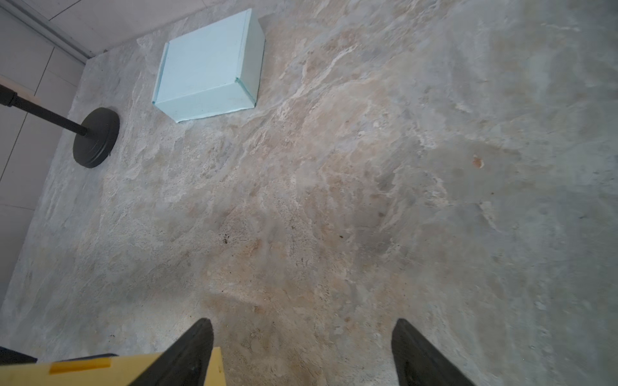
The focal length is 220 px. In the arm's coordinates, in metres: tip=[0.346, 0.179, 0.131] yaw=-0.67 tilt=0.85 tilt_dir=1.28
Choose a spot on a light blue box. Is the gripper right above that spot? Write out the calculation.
Light blue box: at (211, 60)
Where the gripper would land: (345, 305)
Error right in the picture ≈ -0.145 m
Error up in the picture ≈ 0.278 m
Picture right, in the arm's axes = (cos(yaw), sin(yaw)) = (cos(-0.67), sin(-0.67)) = (0.784, -0.621)
Picture up, in the arm's axes = (-sin(yaw), cos(yaw)) = (0.621, 0.784)
Move = error right × picture right + error up × picture up = -0.145 × (0.784, -0.621) + 0.278 × (0.621, 0.784) = (0.059, 0.308) m
Goal = tip + move = (0.346, 0.179) + (0.059, 0.308) = (0.405, 0.487) m
Distance to move = √(0.059² + 0.308²) = 0.314 m
Lined up (within 0.02 m)? 0.314 ≥ 0.02, so no
